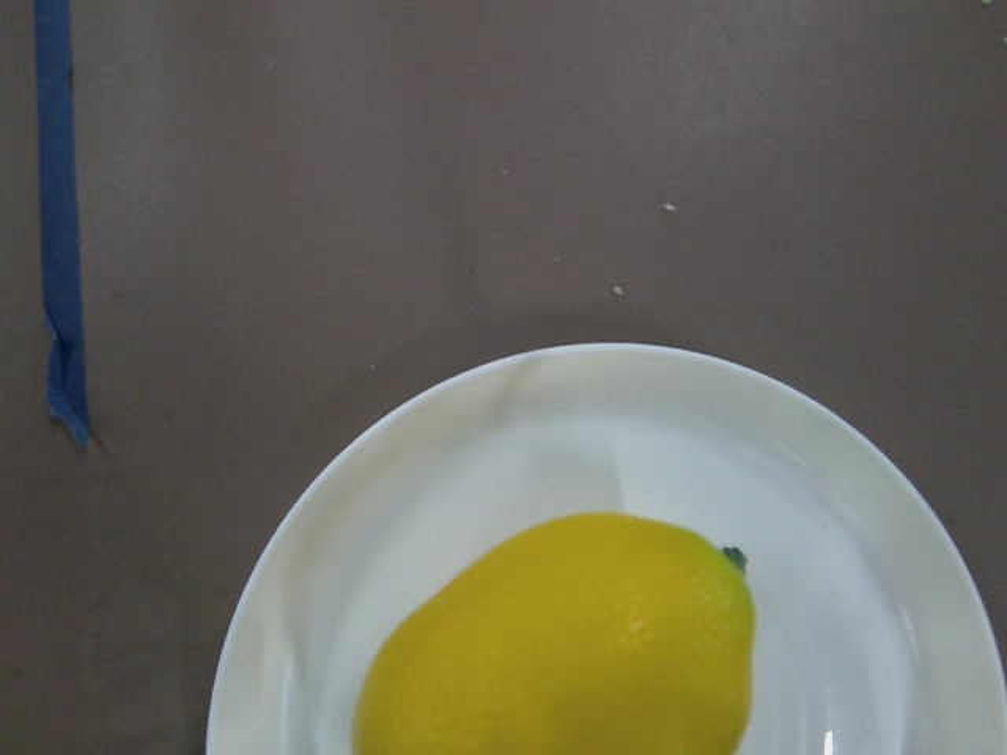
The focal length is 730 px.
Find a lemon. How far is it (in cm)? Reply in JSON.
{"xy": [565, 644], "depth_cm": 14.5}
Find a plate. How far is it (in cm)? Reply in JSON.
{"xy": [520, 427], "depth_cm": 18.6}
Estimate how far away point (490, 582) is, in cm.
15.8
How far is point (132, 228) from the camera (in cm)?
19.5
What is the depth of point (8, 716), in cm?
18.1
